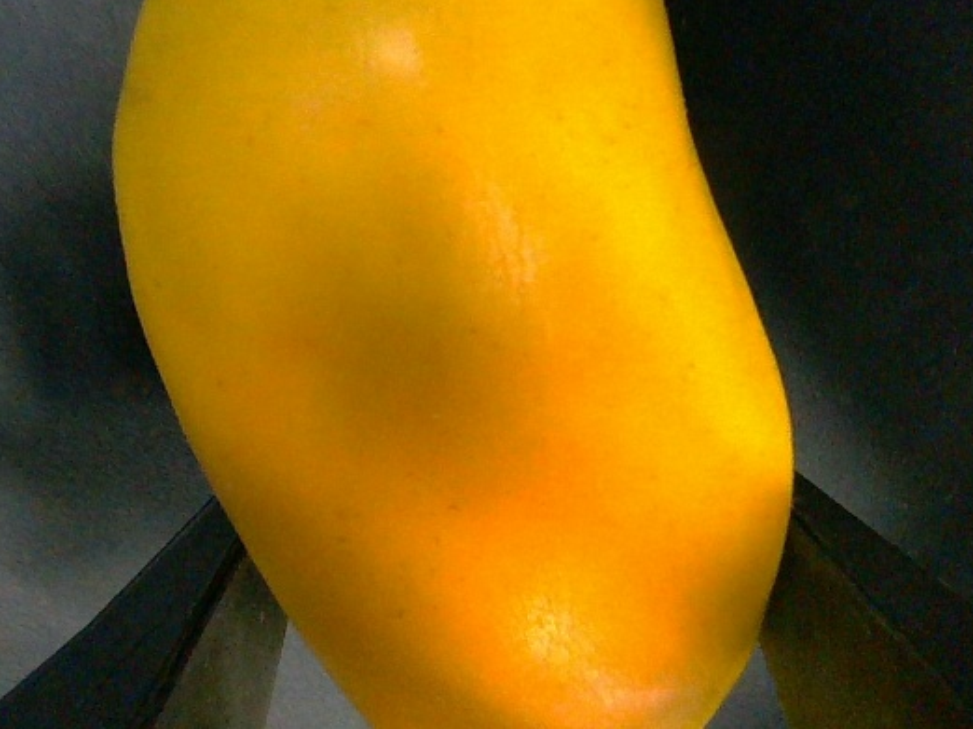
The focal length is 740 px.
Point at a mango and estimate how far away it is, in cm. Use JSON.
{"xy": [444, 301], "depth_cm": 6.1}
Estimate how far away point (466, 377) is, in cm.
6.2
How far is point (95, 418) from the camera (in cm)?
11.8
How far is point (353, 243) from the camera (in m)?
0.061
